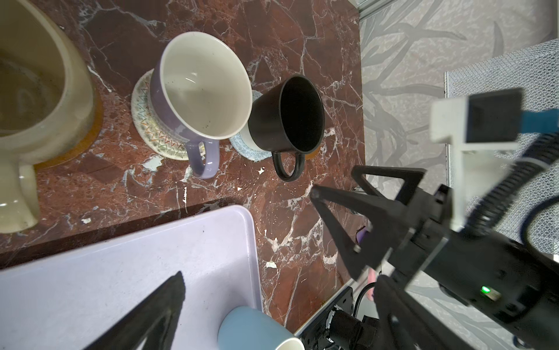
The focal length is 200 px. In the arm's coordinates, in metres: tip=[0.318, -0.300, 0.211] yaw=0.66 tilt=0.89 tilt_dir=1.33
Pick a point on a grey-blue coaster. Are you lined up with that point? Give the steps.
Grey-blue coaster: at (253, 155)
Spot straight below the gripper: (168, 225)
Error right in the picture ≈ 0.123 m
Error up in the picture ≈ 0.087 m
Picture right, in the arm's axes = (cos(yaw), sin(yaw)) = (cos(0.66), sin(0.66)) = (0.790, 0.613)
Picture up, in the arm's axes = (-sin(yaw), cos(yaw)) = (-0.613, 0.790)
Move = error right × picture right + error up × picture up = 0.123 × (0.790, 0.613) + 0.087 × (-0.613, 0.790) = (0.044, 0.144) m
New position = tip + move = (0.318, -0.300) + (0.044, 0.144) = (0.362, -0.156) m
Length of the move = √(0.044² + 0.144²) = 0.151 m
Lined up (within 0.02 m)? 0.151 ≥ 0.02, so no
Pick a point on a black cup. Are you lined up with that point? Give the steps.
Black cup: at (280, 136)
Spot straight below the gripper: (168, 225)
Error right in the picture ≈ 0.092 m
Error up in the picture ≈ 0.096 m
Picture right, in the arm's axes = (cos(yaw), sin(yaw)) = (cos(0.66), sin(0.66)) = (0.790, 0.613)
Picture up, in the arm's axes = (-sin(yaw), cos(yaw)) = (-0.613, 0.790)
Move = error right × picture right + error up × picture up = 0.092 × (0.790, 0.613) + 0.096 × (-0.613, 0.790) = (0.014, 0.132) m
New position = tip + move = (0.318, -0.300) + (0.014, 0.132) = (0.332, -0.168) m
Length of the move = √(0.014² + 0.132²) = 0.133 m
Lined up (within 0.02 m)? 0.133 ≥ 0.02, so no
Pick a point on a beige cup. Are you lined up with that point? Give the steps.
Beige cup: at (47, 91)
Spot straight below the gripper: (168, 225)
Error right in the picture ≈ -0.094 m
Error up in the picture ≈ 0.117 m
Picture right, in the arm's axes = (cos(yaw), sin(yaw)) = (cos(0.66), sin(0.66)) = (0.790, 0.613)
Picture up, in the arm's axes = (-sin(yaw), cos(yaw)) = (-0.613, 0.790)
Move = error right × picture right + error up × picture up = -0.094 × (0.790, 0.613) + 0.117 × (-0.613, 0.790) = (-0.146, 0.035) m
New position = tip + move = (0.318, -0.300) + (-0.146, 0.035) = (0.172, -0.265) m
Length of the move = √((-0.146)² + 0.035²) = 0.150 m
Lined up (within 0.02 m)? 0.150 ≥ 0.02, so no
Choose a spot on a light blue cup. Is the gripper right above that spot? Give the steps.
Light blue cup: at (249, 331)
Spot straight below the gripper: (168, 225)
Error right in the picture ≈ 0.082 m
Error up in the picture ≈ -0.129 m
Picture right, in the arm's axes = (cos(yaw), sin(yaw)) = (cos(0.66), sin(0.66)) = (0.790, 0.613)
Picture up, in the arm's axes = (-sin(yaw), cos(yaw)) = (-0.613, 0.790)
Move = error right × picture right + error up × picture up = 0.082 × (0.790, 0.613) + (-0.129) × (-0.613, 0.790) = (0.144, -0.052) m
New position = tip + move = (0.318, -0.300) + (0.144, -0.052) = (0.462, -0.352) m
Length of the move = √(0.144² + (-0.052)²) = 0.153 m
Lined up (within 0.02 m)? 0.153 ≥ 0.02, so no
